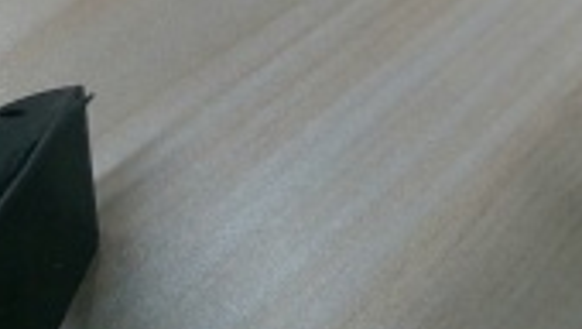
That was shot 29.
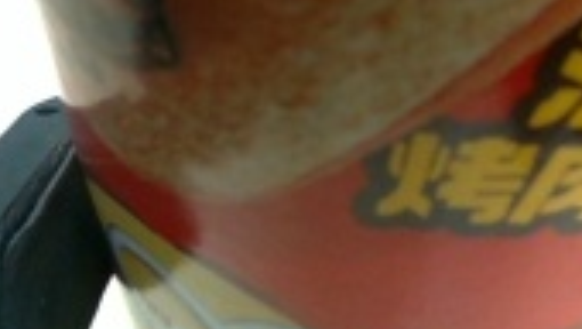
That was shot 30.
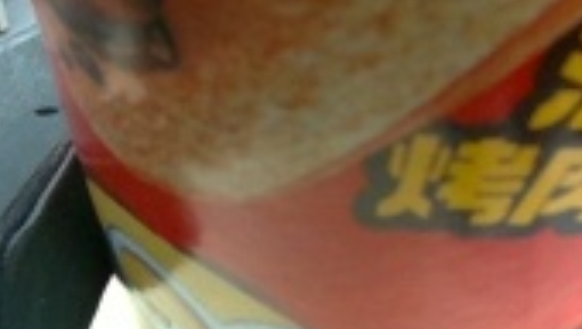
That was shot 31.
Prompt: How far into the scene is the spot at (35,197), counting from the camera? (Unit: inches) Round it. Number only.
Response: 3

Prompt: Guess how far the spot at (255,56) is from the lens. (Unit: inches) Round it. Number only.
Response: 2

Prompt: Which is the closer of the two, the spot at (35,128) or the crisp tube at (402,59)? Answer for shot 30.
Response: crisp tube at (402,59)

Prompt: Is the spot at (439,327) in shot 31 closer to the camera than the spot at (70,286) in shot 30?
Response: yes

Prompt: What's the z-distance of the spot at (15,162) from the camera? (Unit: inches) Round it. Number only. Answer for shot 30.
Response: 3

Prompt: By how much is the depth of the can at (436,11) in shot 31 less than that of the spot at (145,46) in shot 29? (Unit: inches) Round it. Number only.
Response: 3

